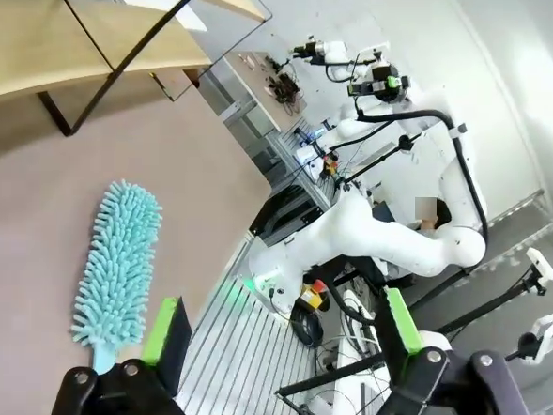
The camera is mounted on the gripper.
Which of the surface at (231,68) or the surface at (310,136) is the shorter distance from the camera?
surface at (231,68)
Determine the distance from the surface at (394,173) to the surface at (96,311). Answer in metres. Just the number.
3.26
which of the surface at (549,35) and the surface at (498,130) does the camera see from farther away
surface at (498,130)
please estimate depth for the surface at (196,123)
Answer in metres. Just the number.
0.94
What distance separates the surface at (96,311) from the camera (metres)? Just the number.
0.40
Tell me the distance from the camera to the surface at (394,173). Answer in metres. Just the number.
3.28
